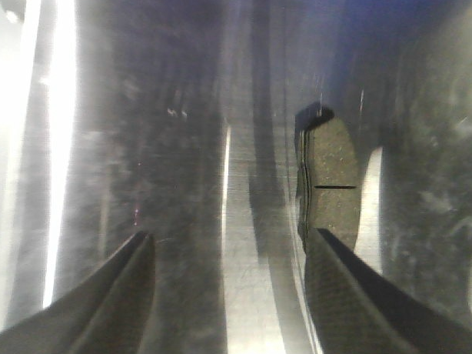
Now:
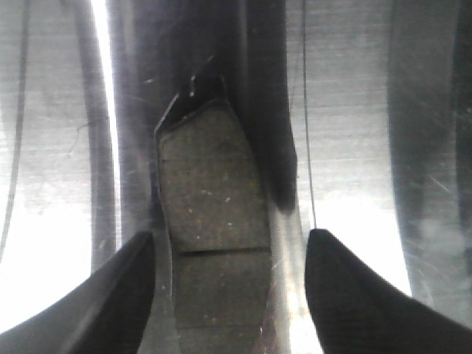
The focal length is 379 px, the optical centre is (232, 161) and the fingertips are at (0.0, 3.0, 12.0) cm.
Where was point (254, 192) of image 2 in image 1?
[353, 156]
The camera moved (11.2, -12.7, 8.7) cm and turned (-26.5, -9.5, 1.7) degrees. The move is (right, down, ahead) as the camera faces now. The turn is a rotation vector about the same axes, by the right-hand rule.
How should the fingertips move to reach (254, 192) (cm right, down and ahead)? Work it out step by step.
Match in image 1: (353, 156)
Lens distortion: small
Without the rotation = (353, 156) rotated by (26.5, 9.5, -1.7) degrees = (447, -49)
Parallax in y = -49 − 192 = -241 px
Pixels from centre = -49 − 161 = -210 px
Depth = (focal length × move down − pixels from centre × move ahead) / parallax = (379 × (-12.7) − (-210) × 8.7) / (-241) = (-4813.3 − (-1827)) / (-241) = -2986.3 / (-241) = 12.4 cm
Right of the camera = (x − centre x) × depth / focal length = (254 − 232) × 12.4 / 379 = 0.7 cm
Down from the camera = (y − centre y) × depth / focal length = (192 − 161) × 12.4 / 379 = 1.0 cm
From the fingertips = (right, down, depth) − fingertips = (0.7, 1.0, 12.4) − (0.0, 3.0, 12.0) = (0.7, -2.0, 0.4) cm
Would the fingertips close on that exact spot? maybe
